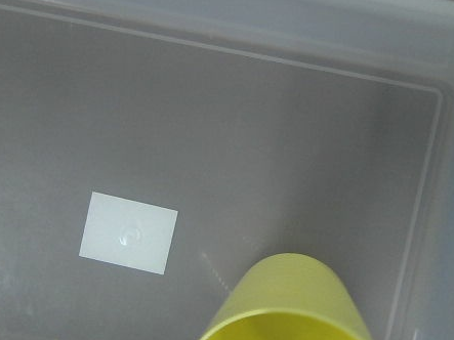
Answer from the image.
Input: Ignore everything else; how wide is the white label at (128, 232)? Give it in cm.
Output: About 4.5 centimetres
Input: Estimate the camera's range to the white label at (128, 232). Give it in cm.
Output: About 24.8 centimetres
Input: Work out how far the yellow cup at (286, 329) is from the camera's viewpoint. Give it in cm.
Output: About 24.0 centimetres
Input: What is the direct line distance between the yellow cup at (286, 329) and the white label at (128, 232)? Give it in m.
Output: About 0.094 metres
